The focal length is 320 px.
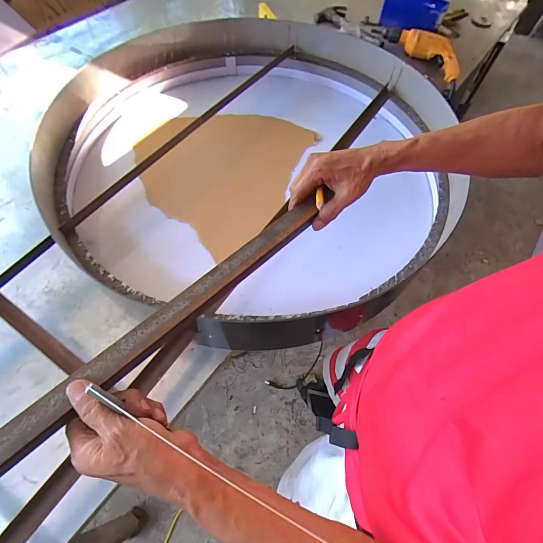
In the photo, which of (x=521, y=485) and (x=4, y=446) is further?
(x=4, y=446)

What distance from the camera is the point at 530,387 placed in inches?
7.56

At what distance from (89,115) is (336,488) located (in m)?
0.93

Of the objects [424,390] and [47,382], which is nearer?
[424,390]

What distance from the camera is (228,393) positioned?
128.3 cm

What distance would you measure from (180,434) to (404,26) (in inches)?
57.17

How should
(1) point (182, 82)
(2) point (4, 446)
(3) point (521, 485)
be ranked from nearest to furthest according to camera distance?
(3) point (521, 485) < (2) point (4, 446) < (1) point (182, 82)

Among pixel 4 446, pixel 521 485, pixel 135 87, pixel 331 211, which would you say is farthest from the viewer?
pixel 135 87

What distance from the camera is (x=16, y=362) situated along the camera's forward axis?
588 mm

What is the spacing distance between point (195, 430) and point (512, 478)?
1.20 meters

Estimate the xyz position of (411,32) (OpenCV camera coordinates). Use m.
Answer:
(0.487, -0.835, 1.126)

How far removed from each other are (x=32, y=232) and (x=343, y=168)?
2.304 ft

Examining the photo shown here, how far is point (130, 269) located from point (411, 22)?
4.210ft

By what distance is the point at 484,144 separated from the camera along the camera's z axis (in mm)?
398

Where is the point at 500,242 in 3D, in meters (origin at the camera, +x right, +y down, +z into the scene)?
(1.253, -0.156, 1.766)

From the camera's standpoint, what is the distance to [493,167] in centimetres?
42.0

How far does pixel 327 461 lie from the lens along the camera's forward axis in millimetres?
518

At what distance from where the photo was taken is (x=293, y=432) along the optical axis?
122.8 centimetres

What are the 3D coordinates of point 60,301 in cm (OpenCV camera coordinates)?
(-41.9, 6.0, 64.2)

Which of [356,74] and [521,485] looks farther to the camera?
[356,74]

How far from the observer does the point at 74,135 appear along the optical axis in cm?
74.3

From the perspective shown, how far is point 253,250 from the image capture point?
38.9 cm

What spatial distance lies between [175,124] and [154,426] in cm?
83.0
